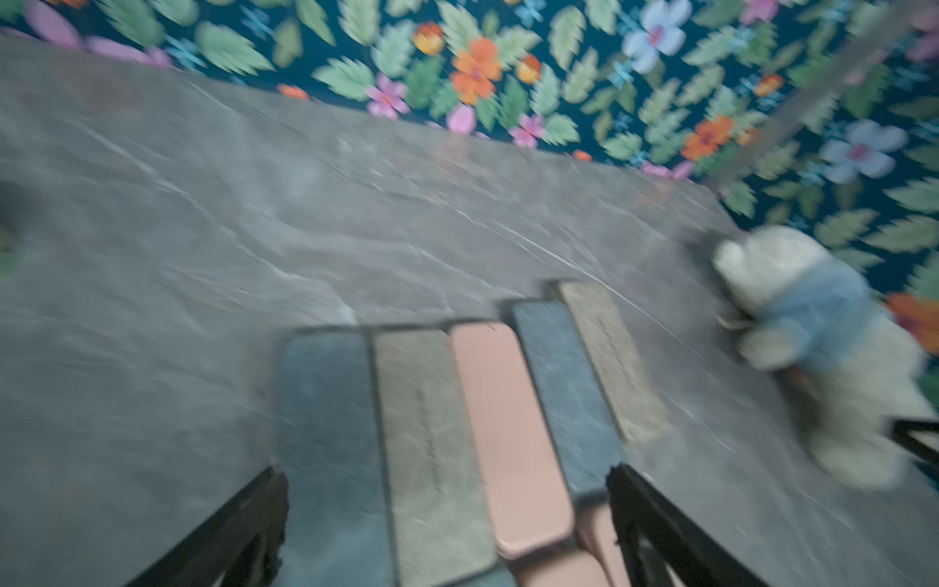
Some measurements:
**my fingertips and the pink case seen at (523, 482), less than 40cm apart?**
Yes

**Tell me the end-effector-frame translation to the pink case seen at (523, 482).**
Right 4.8cm, then down 13.8cm, then forward 9.5cm

